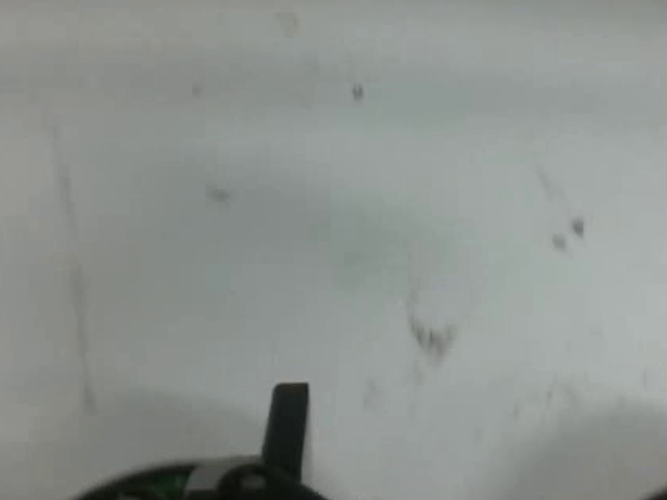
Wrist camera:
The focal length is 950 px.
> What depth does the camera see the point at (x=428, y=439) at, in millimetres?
404 mm or so.
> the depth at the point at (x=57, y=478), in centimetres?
It's roughly 39.9 cm from the lens.
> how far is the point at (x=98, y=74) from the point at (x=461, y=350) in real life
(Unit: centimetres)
Roughly 21.7 cm.
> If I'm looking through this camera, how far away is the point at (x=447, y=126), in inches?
17.8 in or so.
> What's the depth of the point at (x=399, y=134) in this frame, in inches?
17.8 in.
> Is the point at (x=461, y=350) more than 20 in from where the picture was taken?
nope
